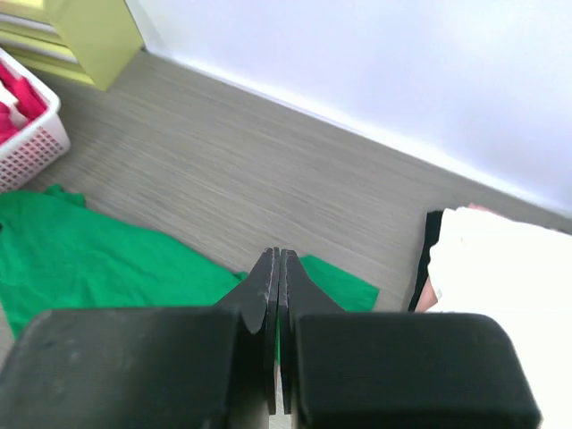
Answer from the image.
the camera and the surface at x=61, y=353 more than 7.6 centimeters apart? Answer: No.
In this picture, how far from the camera is the surface at x=49, y=284? (in cm) Answer: 50.2 centimeters.
is the surface at x=422, y=93 closer than 70 centimeters to the camera Answer: Yes.
The surface at x=336, y=287 is less than 120 centimeters from camera, true? Answer: Yes.
Distance of the surface at x=29, y=210 from the lens? (in cm) Answer: 55.1 centimeters.
distance camera the surface at x=204, y=242
(in cm) Answer: 53.3 centimeters.
How far is the surface at x=421, y=121 from where the picture was taken? (in cm) Answer: 53.6 centimeters.
